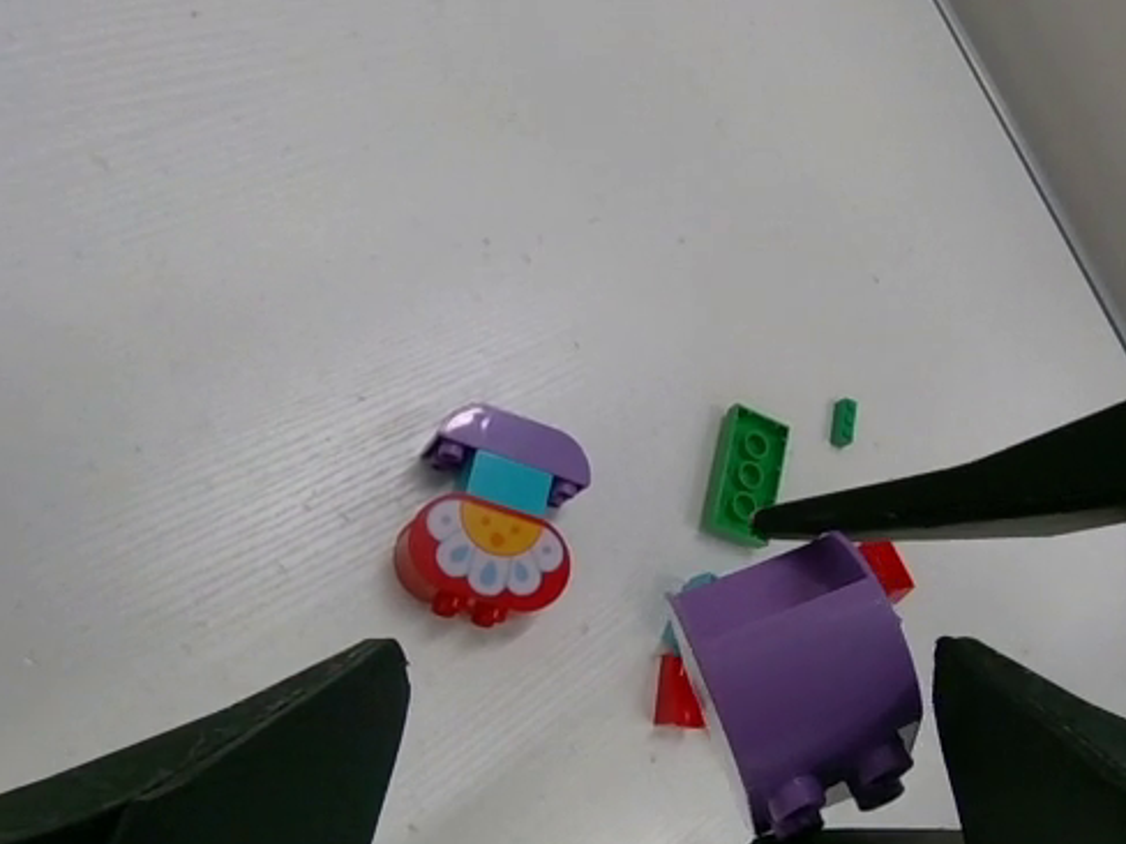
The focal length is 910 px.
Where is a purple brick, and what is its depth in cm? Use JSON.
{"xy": [792, 639], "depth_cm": 14.0}
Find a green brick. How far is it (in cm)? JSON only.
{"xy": [751, 441], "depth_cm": 44.2}
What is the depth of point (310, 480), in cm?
34.7
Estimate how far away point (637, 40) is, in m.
0.462
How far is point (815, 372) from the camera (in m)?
0.478
